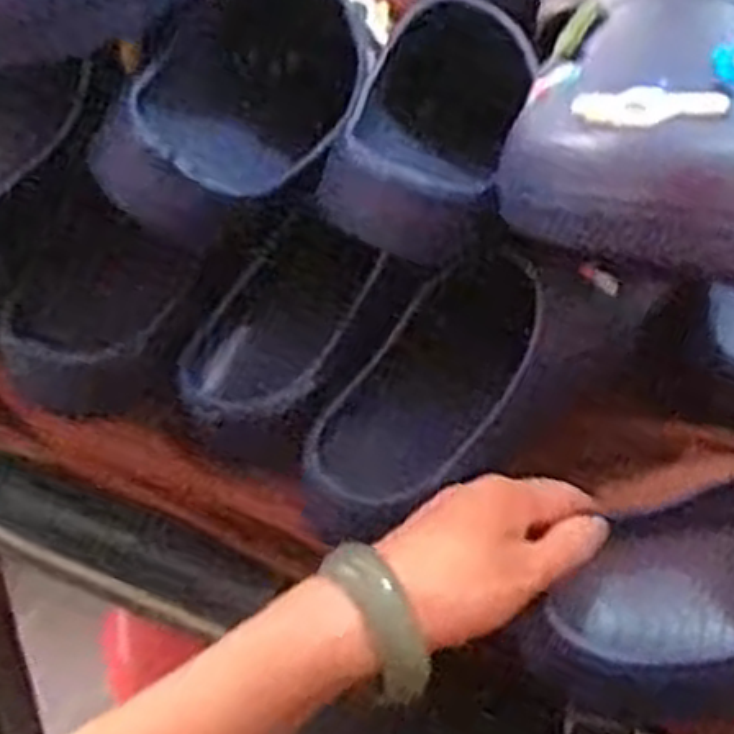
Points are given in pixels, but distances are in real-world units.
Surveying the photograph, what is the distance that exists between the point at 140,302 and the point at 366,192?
13.0 centimetres

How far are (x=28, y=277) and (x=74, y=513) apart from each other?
23.7cm

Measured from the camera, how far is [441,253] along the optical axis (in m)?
0.631

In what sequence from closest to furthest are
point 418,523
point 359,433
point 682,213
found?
point 682,213, point 418,523, point 359,433

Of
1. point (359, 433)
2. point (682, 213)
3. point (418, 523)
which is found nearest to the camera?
point (682, 213)

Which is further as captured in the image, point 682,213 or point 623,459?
point 623,459

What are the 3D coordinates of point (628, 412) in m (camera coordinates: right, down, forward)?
(0.138, 0.024, 0.630)

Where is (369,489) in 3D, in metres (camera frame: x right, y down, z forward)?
(0.002, 0.059, 0.585)

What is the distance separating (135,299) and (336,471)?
14.7 centimetres

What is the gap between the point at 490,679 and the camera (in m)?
0.588

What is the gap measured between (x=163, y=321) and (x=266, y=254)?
0.065 m

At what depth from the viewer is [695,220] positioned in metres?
0.453

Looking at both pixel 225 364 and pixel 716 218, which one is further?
pixel 225 364

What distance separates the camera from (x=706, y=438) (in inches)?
24.89

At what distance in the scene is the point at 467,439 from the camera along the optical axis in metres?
0.593

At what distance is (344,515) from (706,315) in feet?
0.767

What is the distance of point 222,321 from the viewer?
0.662 meters

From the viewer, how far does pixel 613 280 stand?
63.5 centimetres

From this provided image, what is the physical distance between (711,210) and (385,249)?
0.224 m

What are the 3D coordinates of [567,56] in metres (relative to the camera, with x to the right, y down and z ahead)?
(0.093, -0.143, 0.562)

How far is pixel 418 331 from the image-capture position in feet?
2.036

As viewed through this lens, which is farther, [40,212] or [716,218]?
[40,212]

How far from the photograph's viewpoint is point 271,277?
2.144ft
